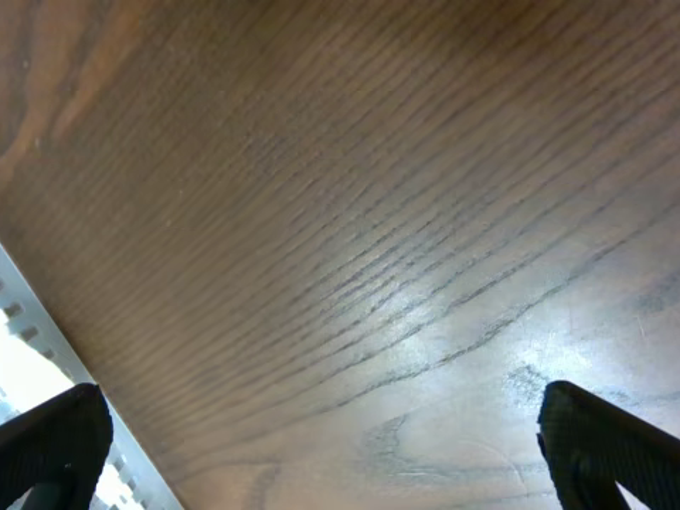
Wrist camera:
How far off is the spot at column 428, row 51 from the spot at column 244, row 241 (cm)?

9.5cm

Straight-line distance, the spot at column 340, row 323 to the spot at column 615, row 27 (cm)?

13.1cm

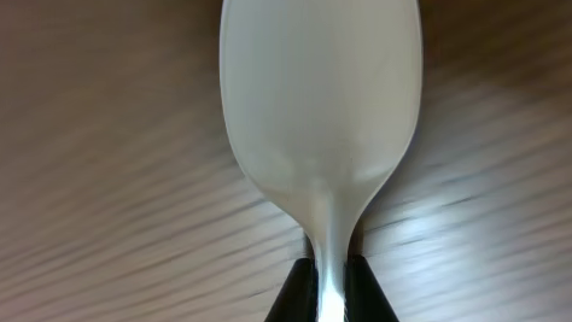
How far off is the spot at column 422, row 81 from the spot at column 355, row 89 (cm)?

1.3cm

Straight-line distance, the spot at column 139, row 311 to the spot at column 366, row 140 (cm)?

9.8cm

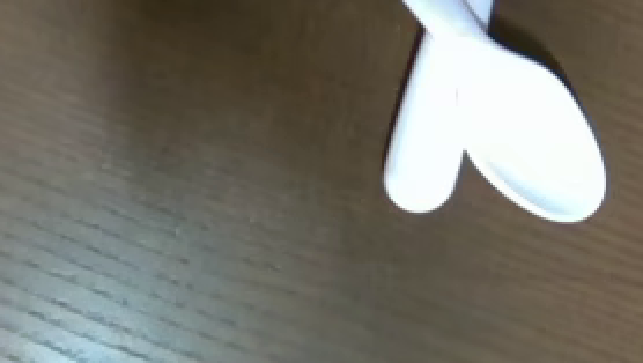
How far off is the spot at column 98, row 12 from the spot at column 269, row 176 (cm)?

6.7cm

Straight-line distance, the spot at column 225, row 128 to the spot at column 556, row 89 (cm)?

9.5cm

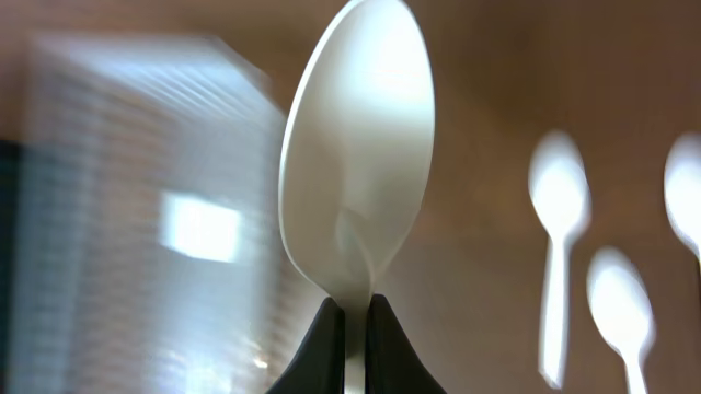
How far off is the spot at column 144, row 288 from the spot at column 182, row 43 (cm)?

21.2cm

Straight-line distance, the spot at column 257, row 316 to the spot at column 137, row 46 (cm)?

25.3cm

